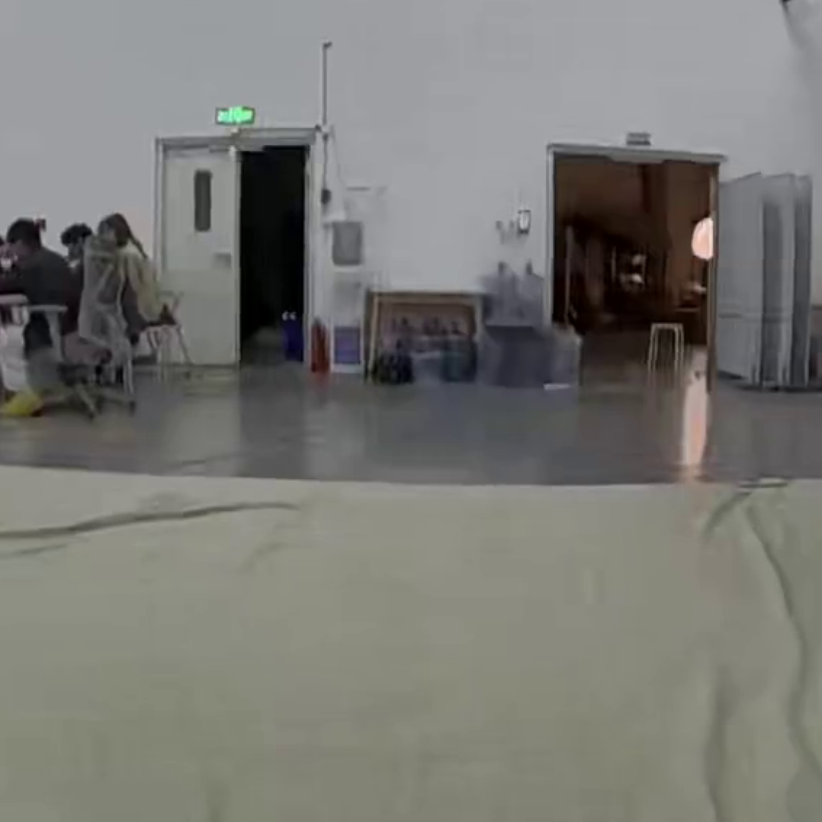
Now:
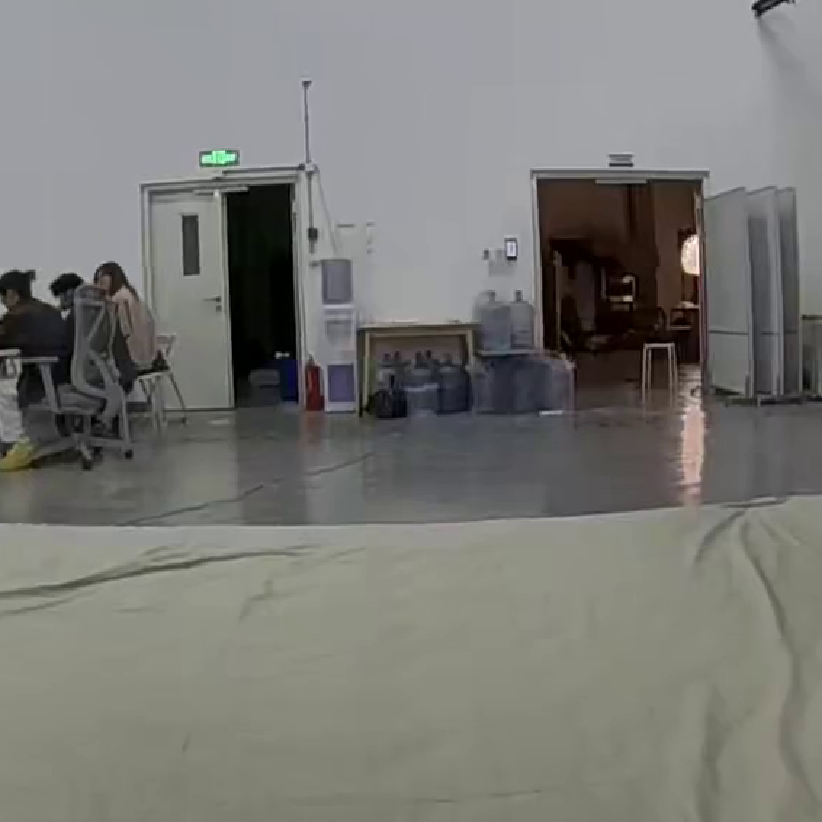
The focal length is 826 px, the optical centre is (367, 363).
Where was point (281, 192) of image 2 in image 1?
[295, 152]
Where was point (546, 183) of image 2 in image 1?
[562, 158]
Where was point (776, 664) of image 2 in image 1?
[782, 641]
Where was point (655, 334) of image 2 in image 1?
[663, 315]
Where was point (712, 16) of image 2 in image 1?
[736, 1]
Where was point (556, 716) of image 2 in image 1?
[563, 681]
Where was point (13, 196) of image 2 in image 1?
[27, 147]
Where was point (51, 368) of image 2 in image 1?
[58, 317]
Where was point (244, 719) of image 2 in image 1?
[248, 669]
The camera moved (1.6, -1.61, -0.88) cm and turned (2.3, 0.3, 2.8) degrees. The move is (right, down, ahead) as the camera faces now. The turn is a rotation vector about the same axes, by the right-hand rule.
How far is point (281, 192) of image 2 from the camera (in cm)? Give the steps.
In image 1: (295, 152)
Lens distortion: small
With the camera's turn undone = (295, 152) rotated by (-2.3, -0.3, -2.8) degrees = (282, 191)
Parallax in x = 282 − 281 = 1 px, too small to triangulate
Depth ≈ 746.0 cm
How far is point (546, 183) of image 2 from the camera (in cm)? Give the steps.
In image 1: (562, 158)
Lens distortion: small
With the camera's turn undone = (562, 158) rotated by (-2.3, -0.3, -2.8) degrees = (546, 184)
Parallax in y = 184 − 183 = 1 px, too small to triangulate
Depth ≈ 736.4 cm
